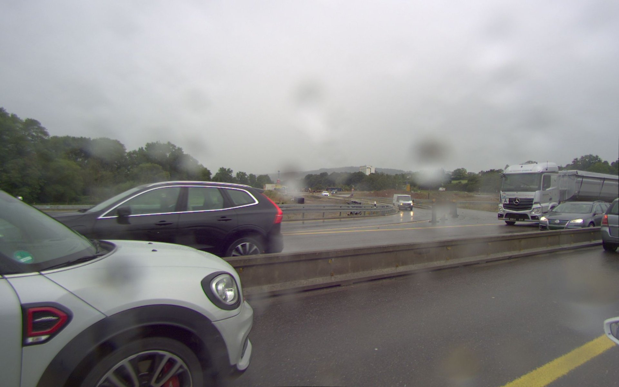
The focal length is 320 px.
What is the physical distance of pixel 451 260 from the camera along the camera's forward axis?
6819 millimetres

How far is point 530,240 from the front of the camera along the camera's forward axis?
860 cm

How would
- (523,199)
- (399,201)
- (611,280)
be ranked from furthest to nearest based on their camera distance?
(399,201), (523,199), (611,280)

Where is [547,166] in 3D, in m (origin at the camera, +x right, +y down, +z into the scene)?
(13.35, -1.61, 17.96)

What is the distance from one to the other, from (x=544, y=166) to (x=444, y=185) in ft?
20.3

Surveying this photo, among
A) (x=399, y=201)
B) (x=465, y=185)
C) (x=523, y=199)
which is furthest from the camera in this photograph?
(x=399, y=201)

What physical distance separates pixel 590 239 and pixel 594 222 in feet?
1.73

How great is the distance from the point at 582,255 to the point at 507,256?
3540 millimetres

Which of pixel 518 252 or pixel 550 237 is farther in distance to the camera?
pixel 550 237

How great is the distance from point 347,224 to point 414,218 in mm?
10130

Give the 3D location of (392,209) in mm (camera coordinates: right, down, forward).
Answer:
(9445, 1513, 36996)

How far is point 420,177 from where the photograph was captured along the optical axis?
23.5 m

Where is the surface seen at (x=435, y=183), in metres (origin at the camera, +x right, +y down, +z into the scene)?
(9.01, -0.83, 23.19)

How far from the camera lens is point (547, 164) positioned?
17973 mm

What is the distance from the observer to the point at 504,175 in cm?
1901

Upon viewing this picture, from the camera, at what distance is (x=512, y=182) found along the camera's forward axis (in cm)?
1875

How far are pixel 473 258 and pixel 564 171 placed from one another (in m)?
17.7

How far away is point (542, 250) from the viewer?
9066mm

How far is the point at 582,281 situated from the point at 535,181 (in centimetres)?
1115

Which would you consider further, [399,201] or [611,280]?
[399,201]

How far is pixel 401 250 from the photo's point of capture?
6.12 metres

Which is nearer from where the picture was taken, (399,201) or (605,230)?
(605,230)

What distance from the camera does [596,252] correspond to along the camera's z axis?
9026 mm
